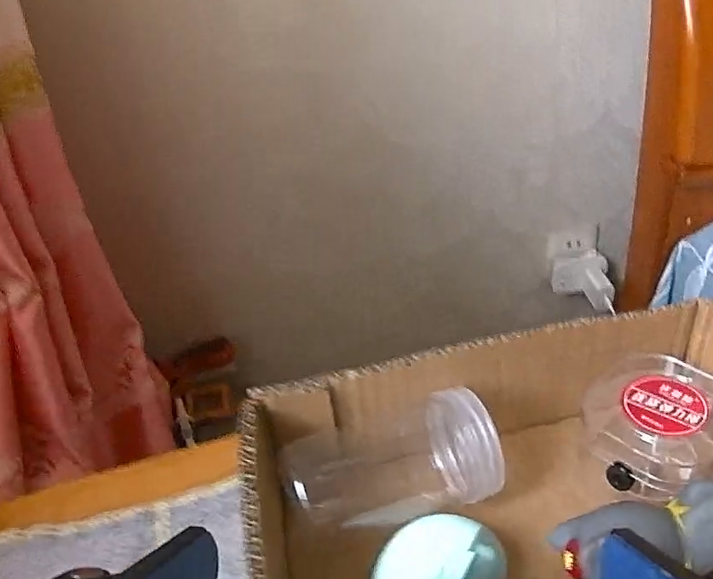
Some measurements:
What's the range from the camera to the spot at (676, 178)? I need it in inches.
27.1 inches.
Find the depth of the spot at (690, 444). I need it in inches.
9.8 inches.
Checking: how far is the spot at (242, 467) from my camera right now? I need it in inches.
9.6 inches.
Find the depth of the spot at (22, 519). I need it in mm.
318 millimeters.
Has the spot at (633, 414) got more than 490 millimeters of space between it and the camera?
No.
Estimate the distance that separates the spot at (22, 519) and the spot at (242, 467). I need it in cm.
18.0 centimeters.
